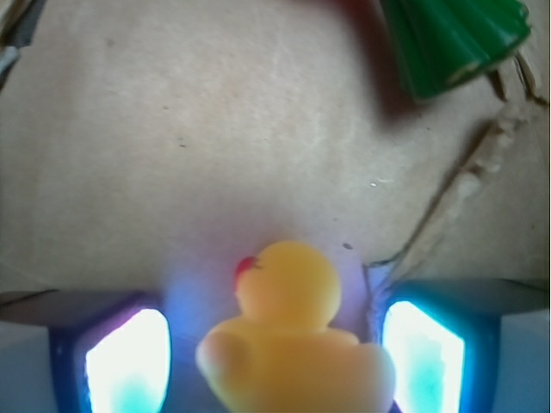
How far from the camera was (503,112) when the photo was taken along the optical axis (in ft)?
0.198

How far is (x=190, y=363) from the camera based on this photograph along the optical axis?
0.215 feet

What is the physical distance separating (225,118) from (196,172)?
13mm

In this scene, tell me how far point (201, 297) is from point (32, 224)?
4.3 centimetres

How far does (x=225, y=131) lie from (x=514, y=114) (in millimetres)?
67

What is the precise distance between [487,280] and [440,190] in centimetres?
2.4

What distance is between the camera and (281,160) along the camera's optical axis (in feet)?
0.206

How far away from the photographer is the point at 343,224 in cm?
6.4

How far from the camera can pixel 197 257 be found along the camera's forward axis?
0.064m

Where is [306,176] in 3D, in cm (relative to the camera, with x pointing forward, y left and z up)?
(6.3, -1.0, 0.8)

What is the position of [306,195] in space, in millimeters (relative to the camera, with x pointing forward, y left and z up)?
(64, -10, 3)

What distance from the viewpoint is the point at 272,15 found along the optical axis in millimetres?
60

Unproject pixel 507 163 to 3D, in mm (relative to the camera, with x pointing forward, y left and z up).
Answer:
(61, -57, 11)

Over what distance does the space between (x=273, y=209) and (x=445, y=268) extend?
0.042m

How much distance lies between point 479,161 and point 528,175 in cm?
1.4

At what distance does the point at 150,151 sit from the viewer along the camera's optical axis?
0.062m

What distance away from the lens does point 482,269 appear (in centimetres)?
6.3

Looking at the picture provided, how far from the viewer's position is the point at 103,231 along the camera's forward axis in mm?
63
